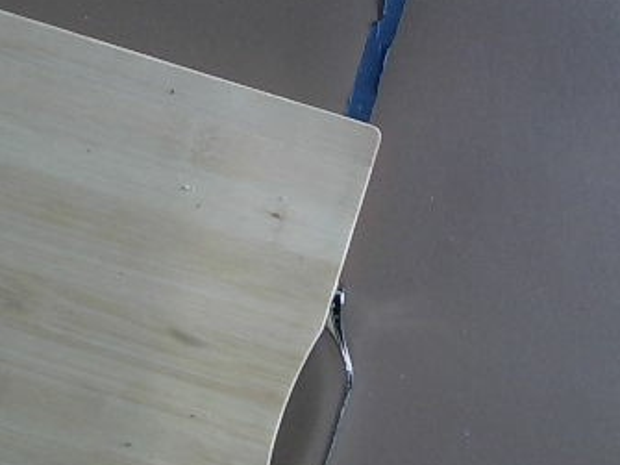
What's the camera depth reading for the point at (422, 0), in cm?
about 33 centimetres

So how far away from us is the point at (291, 312) in this picture, in cm?
about 33 centimetres

Any idea how far the point at (291, 312) is from the point at (445, 99), in cm?
about 10 centimetres

